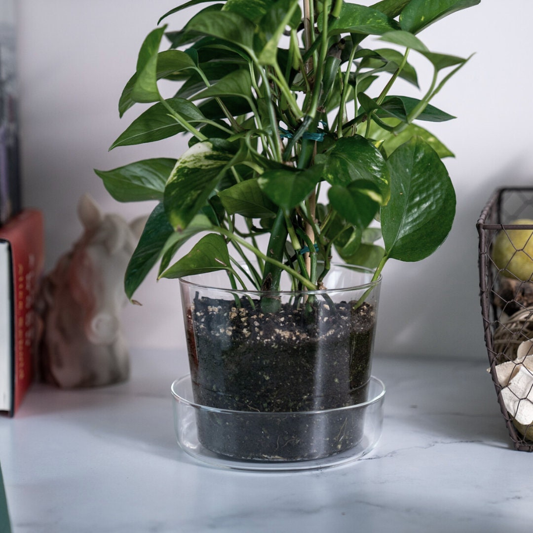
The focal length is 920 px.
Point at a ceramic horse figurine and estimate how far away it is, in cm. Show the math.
Pixel: (88, 302)
Edge pixels: (72, 387), (99, 208)
Size in pixels = √((99 - 72)² + (387 - 208)²) = 181 px
True size ≈ 17.8 cm
Distance = focal length · true size / size in pixels = 920 · 17.8 / 181 = 90.5 cm
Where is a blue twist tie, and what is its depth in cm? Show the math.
Pixel: (305, 135)
Edge pixels: (280, 133), (323, 137)
Size in pixels = √((323 - 280)² + (137 - 133)²) = 43 px
True size ≈ 3.1 cm
Distance = focal length · true size / size in pixels = 920 · 3.1 / 43 = 66.3 cm
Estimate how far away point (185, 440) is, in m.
0.741
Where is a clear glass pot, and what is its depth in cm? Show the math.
Pixel: (281, 364)
Edge pixels: (193, 396), (375, 328)
Size in pixels = √((375 - 193)² + (396 - 328)²) = 194 px
True size ≈ 14.5 cm
Distance = focal length · true size / size in pixels = 920 · 14.5 / 194 = 68.8 cm
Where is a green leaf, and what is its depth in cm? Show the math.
Pixel: (417, 202)
Edge pixels: (413, 260), (421, 139)
Size in pixels = √((421 - 413)² + (260 - 139)²) = 121 px
True size ≈ 8.9 cm
Distance = focal length · true size / size in pixels = 920 · 8.9 / 121 = 67.7 cm
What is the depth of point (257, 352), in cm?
67.8
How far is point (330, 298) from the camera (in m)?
0.681
